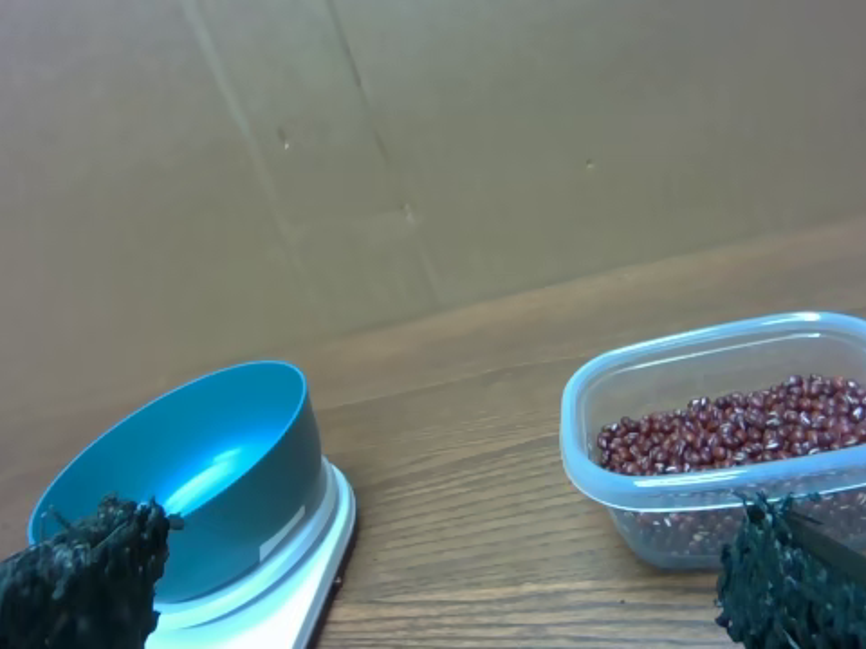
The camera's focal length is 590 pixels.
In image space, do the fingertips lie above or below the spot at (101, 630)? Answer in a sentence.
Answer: The fingertips appear above the spot at (101, 630) in the photo.
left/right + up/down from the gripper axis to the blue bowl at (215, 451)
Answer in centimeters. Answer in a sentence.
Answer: It's 17.3 cm left and 18.8 cm down in the gripper's frame.
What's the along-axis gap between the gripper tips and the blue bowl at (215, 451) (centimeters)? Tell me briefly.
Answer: Roughly 27.0 cm.
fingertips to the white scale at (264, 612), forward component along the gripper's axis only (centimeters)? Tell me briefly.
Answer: About 14.7 cm, forward only.
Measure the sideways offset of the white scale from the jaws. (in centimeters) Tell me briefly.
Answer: My estimate is 10.3 cm left.
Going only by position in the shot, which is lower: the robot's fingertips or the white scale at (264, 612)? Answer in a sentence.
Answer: In the shot, the white scale at (264, 612) appears lower than the robot's fingertips.
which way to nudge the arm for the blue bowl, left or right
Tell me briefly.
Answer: My answer: left.
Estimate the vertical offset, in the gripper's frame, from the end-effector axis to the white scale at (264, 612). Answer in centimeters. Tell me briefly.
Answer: You'd move 20.1 cm down.
